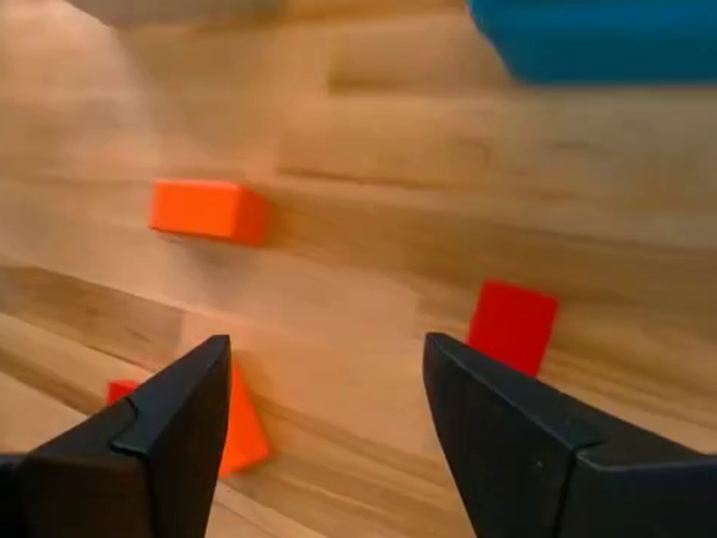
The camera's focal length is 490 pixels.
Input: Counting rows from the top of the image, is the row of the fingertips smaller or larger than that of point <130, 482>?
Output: Smaller
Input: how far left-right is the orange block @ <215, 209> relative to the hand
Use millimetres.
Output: 49 millimeters left
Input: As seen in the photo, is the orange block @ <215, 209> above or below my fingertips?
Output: Above
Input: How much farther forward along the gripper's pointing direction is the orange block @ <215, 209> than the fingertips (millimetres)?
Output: 156 millimeters
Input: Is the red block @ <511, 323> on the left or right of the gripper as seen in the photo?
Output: Right
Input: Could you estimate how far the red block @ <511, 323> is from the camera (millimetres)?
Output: 209 millimeters
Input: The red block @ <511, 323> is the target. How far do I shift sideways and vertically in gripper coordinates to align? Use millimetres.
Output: 86 millimeters right, then 39 millimeters down
